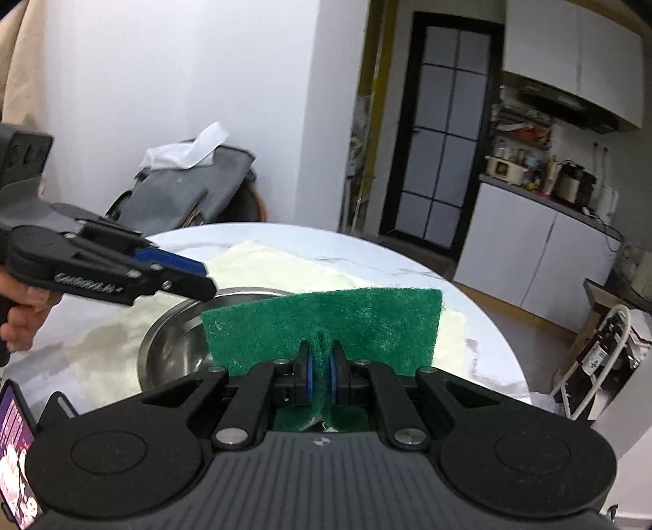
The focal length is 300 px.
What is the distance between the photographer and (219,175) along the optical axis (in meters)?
0.639

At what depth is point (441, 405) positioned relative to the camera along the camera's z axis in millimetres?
66

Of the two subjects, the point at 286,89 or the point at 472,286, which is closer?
the point at 286,89

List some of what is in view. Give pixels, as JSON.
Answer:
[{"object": "phone", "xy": [16, 449]}, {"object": "bowl", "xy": [175, 343]}]

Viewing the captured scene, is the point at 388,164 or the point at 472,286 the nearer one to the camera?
the point at 472,286

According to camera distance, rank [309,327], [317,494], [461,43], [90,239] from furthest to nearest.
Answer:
[461,43]
[90,239]
[309,327]
[317,494]

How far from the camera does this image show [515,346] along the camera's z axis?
139.7cm

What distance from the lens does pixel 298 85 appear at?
58.8 centimetres

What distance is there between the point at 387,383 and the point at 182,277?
0.488 ft

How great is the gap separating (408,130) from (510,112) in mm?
781

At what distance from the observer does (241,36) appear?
1.952 ft

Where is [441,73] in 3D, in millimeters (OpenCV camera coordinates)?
(864, -1461, 1704)

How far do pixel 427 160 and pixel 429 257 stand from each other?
2.410ft

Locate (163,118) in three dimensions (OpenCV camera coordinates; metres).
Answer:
(-0.473, -0.473, 0.730)

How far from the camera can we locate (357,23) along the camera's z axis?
2.021ft

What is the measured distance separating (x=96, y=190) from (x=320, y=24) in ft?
2.359

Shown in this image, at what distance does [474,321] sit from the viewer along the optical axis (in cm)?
33.7

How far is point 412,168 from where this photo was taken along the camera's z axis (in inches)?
83.40
